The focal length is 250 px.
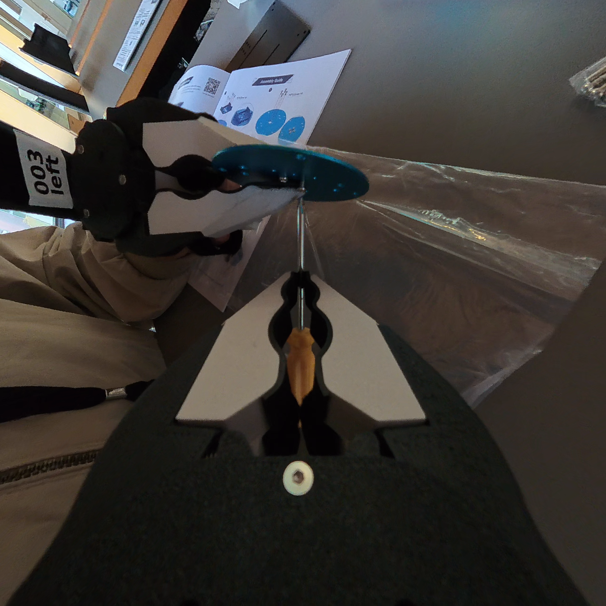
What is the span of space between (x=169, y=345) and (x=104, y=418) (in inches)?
4.85

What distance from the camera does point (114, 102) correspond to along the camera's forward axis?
0.770 meters

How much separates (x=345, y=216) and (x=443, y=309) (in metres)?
0.106

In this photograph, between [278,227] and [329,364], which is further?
[278,227]

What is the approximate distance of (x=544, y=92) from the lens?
14.7 cm

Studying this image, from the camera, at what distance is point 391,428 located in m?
0.063

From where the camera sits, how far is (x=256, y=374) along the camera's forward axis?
76 mm

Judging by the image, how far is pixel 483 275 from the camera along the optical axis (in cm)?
14.4

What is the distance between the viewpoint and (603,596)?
0.322 ft

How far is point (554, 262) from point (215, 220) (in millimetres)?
179

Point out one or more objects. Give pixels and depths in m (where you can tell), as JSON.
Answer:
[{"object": "clear plastic bag", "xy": [460, 249]}, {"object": "orange handle", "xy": [299, 363], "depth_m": 0.147}, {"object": "open printed booklet", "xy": [273, 98], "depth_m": 0.301}]

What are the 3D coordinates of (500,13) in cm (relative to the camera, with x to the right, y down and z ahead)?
(13.3, -19.5, 17.1)

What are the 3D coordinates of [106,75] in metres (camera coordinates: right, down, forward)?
(-0.726, -0.838, 0.938)

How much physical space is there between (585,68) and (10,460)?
0.393 metres

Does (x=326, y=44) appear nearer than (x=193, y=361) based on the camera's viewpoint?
No

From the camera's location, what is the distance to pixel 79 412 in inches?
7.44

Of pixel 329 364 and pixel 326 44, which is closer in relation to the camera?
pixel 329 364

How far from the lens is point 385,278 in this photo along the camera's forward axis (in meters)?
0.176
